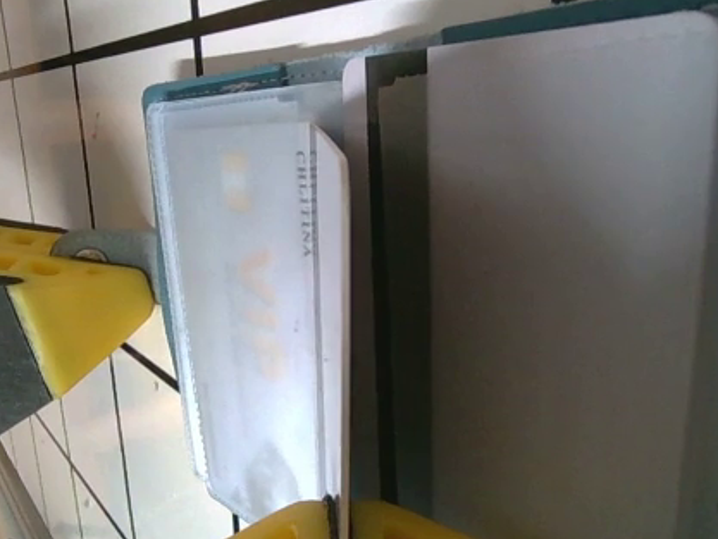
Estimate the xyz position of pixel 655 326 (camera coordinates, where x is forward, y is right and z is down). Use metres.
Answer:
(0.073, 0.031, 0.006)

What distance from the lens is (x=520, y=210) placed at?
0.281 feet

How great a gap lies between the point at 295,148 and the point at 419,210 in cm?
2.5

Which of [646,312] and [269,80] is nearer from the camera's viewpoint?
[646,312]

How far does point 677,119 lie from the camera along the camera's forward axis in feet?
0.222

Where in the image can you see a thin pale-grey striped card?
(333, 284)

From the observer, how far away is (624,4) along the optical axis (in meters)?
0.075

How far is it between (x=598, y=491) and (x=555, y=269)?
27mm

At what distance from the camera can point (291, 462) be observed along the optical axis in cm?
13.4

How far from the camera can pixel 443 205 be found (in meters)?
0.096

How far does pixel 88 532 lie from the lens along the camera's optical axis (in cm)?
35.6

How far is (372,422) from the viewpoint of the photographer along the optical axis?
11.3 centimetres

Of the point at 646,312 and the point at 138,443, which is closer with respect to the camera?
the point at 646,312

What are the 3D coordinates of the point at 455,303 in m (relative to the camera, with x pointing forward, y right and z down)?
(0.097, 0.014, 0.005)

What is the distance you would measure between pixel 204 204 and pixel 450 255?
67 mm

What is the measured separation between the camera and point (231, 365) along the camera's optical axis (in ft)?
0.487
